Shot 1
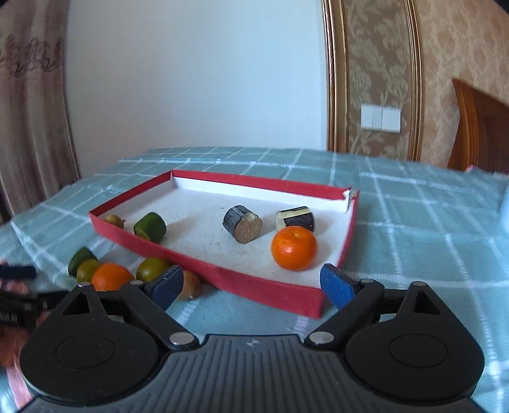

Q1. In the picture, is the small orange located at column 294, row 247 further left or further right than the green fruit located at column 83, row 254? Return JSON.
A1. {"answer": "right"}

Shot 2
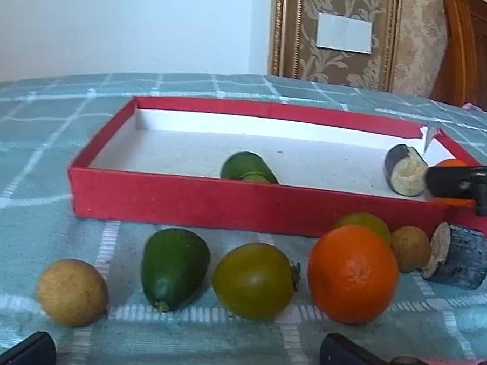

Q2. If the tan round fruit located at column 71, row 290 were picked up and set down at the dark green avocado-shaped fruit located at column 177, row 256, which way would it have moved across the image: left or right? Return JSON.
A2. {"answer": "right"}

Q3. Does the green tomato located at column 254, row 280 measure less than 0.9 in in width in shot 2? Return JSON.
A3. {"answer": false}

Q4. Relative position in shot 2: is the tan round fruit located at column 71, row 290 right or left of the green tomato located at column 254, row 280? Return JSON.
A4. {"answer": "left"}

